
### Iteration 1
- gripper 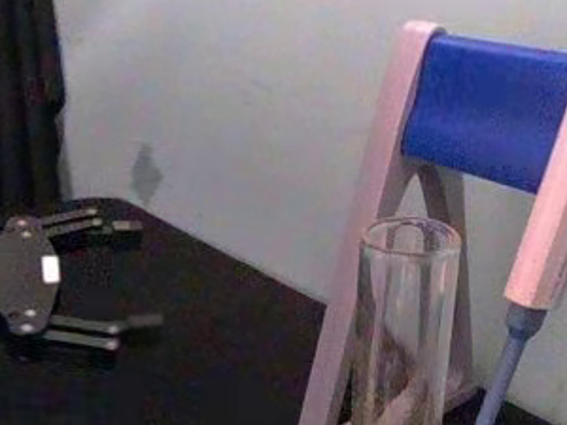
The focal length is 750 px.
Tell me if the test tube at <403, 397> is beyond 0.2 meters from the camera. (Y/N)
N


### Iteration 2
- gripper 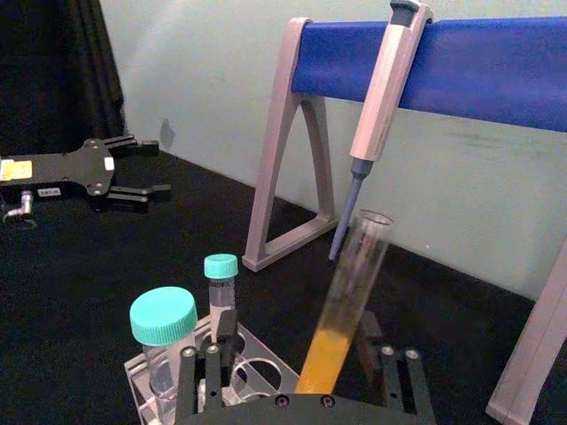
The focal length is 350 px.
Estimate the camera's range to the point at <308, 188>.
About 0.561 meters

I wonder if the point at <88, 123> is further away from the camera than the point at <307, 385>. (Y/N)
Y

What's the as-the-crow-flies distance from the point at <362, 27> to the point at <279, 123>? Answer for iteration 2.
About 0.118 meters

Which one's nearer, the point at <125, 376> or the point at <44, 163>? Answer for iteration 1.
The point at <125, 376>

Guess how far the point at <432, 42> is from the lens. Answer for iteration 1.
About 0.401 meters

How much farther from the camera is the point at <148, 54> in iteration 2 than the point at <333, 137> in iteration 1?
0.116 meters

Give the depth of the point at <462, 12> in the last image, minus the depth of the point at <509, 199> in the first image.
-0.170 meters

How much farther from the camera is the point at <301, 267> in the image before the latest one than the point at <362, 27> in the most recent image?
0.400 meters

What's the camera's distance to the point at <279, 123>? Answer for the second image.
About 0.366 meters

